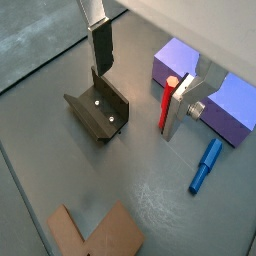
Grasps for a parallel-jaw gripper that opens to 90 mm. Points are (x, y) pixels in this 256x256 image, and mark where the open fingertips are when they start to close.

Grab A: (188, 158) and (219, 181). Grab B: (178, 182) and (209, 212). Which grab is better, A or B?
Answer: A

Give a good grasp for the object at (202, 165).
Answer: [[194, 158], [214, 176]]

